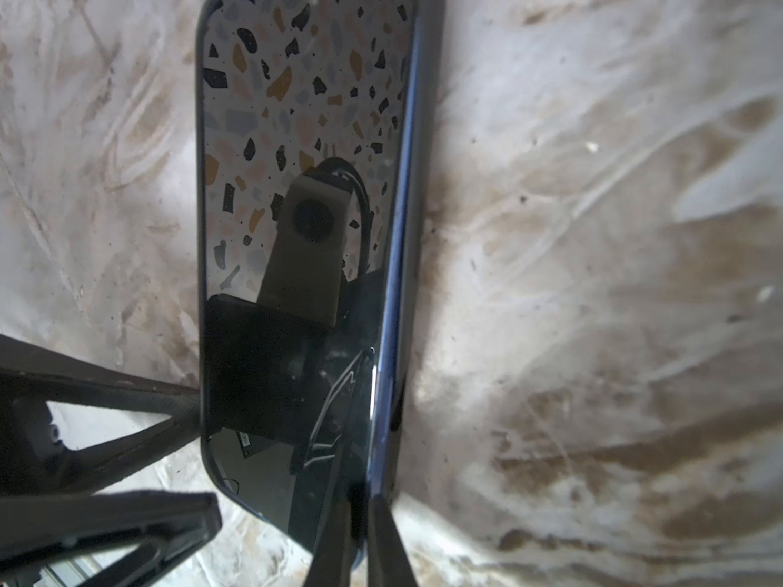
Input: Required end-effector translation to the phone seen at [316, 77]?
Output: Left 0.010 m; up 0.097 m; forward 0.045 m
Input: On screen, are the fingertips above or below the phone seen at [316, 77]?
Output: Below
